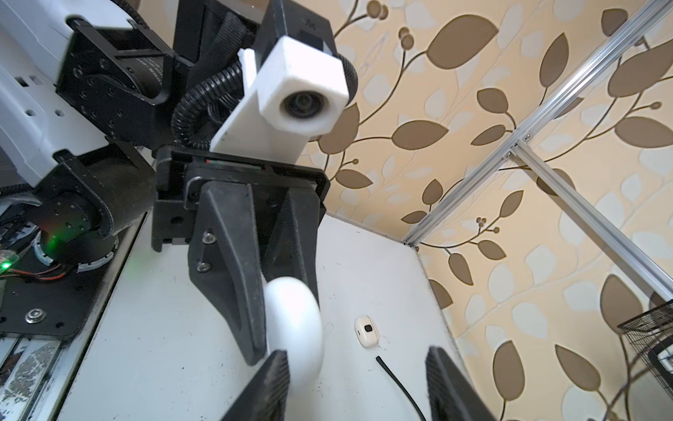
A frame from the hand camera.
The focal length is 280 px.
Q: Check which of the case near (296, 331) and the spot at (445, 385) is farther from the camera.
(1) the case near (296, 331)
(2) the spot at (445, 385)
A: 1
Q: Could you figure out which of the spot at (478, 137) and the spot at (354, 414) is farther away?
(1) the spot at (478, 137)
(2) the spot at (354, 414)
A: 1
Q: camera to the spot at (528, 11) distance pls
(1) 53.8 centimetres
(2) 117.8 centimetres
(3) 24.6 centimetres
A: 1
